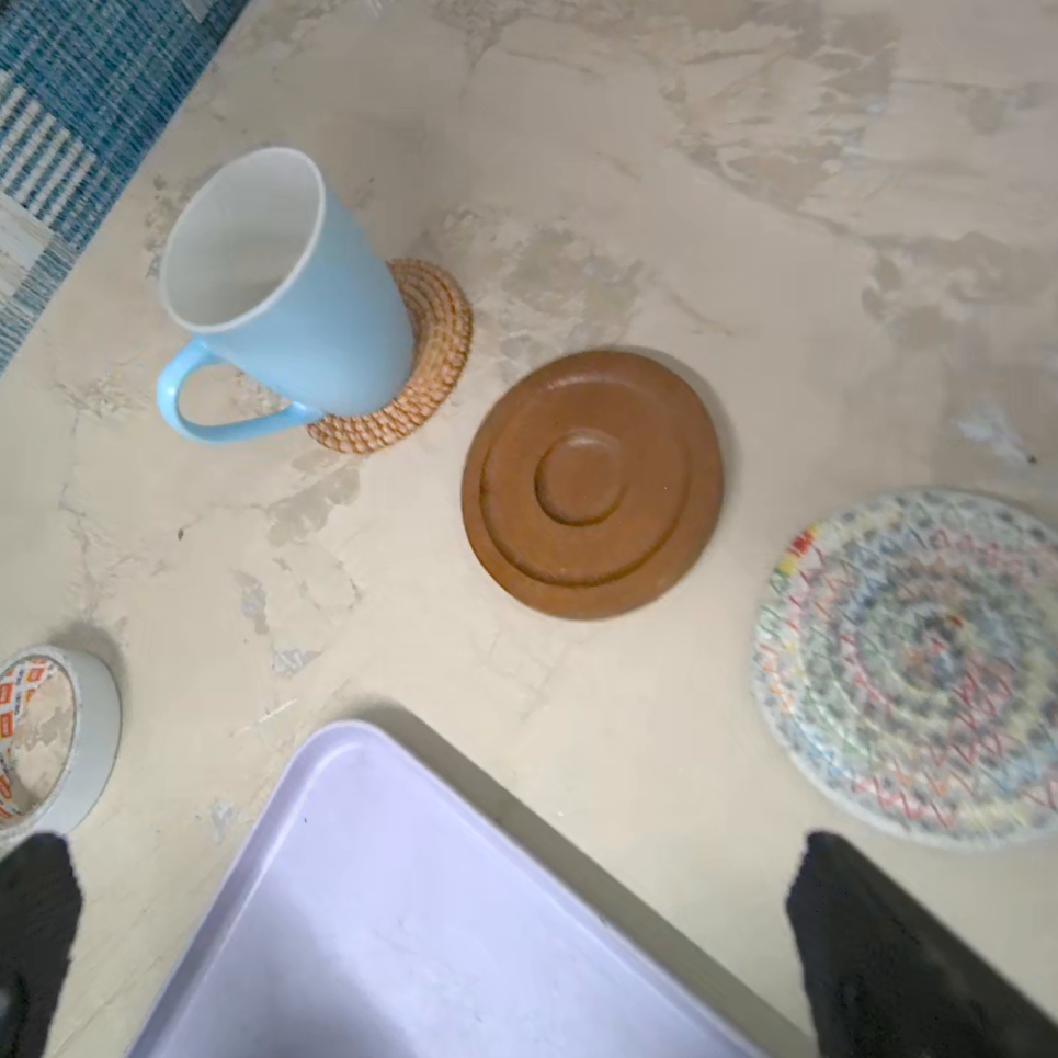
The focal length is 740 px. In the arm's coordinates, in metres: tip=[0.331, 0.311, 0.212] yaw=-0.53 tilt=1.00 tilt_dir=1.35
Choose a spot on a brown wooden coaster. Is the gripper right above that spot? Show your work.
Brown wooden coaster: pixel (595, 462)
Where the gripper would land: (684, 878)
Gap right in the picture ~ -0.014 m
Gap up in the picture ~ 0.147 m
Picture right, in the arm's axes = (cos(yaw), sin(yaw)) = (cos(-0.53), sin(-0.53)) = (0.863, -0.506)
Picture up, in the arm's axes = (-sin(yaw), cos(yaw)) = (0.506, 0.863)
Move = gap right * picture right + gap up * picture up = -0.014 * (0.863, -0.506) + 0.147 * (0.506, 0.863) = (0.062, 0.134) m
Goal = tip + move = (0.331, 0.311) + (0.062, 0.134) = (0.393, 0.445) m
Distance to move = sqrt(0.062**2 + 0.134**2) = 0.148 m
Lined up (within 0.02 m)? 0.148 >= 0.02, so no
